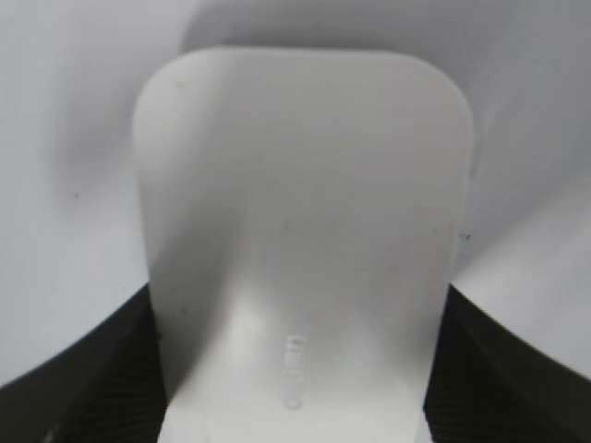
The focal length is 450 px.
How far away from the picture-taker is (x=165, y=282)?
94 mm

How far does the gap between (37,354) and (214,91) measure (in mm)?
133

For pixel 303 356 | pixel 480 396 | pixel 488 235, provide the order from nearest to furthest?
pixel 480 396 < pixel 303 356 < pixel 488 235

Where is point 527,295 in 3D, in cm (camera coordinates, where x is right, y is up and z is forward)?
(7.1, -2.8, 14.1)

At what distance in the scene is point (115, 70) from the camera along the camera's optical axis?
4.39 inches

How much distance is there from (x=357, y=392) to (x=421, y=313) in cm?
2.4

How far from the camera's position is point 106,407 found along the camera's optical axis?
72 mm

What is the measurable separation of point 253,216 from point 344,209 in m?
0.018

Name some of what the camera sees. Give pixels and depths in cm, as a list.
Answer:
- eraser (301, 212): 8.8 cm

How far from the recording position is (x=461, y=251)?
0.134m

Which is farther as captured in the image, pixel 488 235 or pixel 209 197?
pixel 488 235

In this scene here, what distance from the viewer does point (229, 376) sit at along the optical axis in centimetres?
10.1

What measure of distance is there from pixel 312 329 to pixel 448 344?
0.091ft

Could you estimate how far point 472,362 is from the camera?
82 mm

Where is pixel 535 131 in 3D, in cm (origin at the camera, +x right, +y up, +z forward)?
(6.0, 1.9, 11.6)

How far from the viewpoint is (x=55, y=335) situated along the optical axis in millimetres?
156

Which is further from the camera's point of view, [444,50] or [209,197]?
[444,50]

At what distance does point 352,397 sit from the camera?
10.2 centimetres
